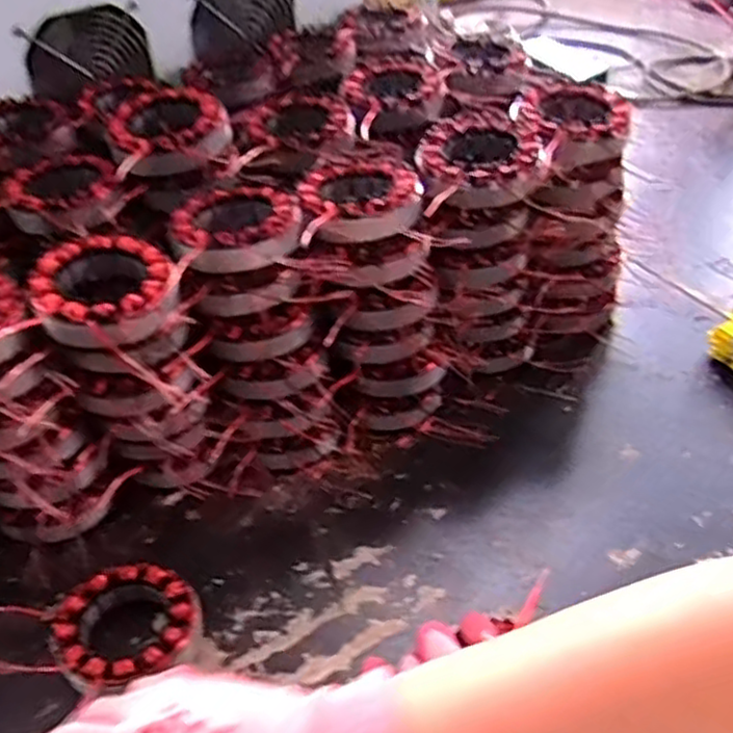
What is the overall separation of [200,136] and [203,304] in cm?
13.4

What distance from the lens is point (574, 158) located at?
1.937ft

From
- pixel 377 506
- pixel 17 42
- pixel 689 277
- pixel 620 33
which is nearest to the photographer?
pixel 377 506

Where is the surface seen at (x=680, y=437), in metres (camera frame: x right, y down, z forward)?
(0.243, 0.057, 0.589)

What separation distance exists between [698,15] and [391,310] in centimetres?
99.8

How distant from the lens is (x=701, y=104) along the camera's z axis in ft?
3.527

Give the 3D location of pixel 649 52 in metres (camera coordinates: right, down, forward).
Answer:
(0.422, -0.464, 1.199)

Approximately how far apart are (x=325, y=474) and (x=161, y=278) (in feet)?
0.653

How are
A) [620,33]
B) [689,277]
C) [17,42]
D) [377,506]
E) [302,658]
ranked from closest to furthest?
1. [302,658]
2. [377,506]
3. [17,42]
4. [689,277]
5. [620,33]

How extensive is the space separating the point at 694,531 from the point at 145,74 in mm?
627

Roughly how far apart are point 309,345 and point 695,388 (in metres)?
0.324

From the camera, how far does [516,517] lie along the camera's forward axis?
1.755 ft

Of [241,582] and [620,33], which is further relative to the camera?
[620,33]

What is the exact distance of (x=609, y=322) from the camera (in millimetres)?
686

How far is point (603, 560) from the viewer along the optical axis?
1.652 ft

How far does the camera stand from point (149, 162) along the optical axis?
0.541 meters

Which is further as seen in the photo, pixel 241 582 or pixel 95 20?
pixel 95 20

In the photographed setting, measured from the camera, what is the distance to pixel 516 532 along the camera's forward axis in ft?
1.721

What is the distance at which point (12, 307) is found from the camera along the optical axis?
0.437 m

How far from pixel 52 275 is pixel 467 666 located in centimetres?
34.1

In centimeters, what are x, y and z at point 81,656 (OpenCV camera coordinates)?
(-17.1, 17.4, 42.4)

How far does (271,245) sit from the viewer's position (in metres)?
0.479
